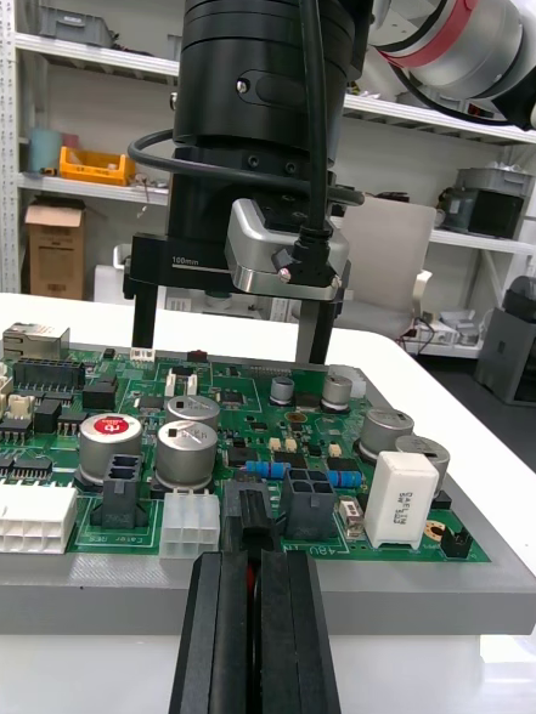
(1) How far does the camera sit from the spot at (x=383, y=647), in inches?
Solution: About 5.1 inches.
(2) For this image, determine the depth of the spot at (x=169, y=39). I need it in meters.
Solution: About 2.150 meters.
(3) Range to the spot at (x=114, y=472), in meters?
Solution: About 0.130 meters.
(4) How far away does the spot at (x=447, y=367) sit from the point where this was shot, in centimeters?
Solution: About 313.5 centimeters.
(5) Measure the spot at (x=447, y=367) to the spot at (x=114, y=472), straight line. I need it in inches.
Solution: About 127.8 inches.
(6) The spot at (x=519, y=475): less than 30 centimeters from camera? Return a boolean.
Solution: False
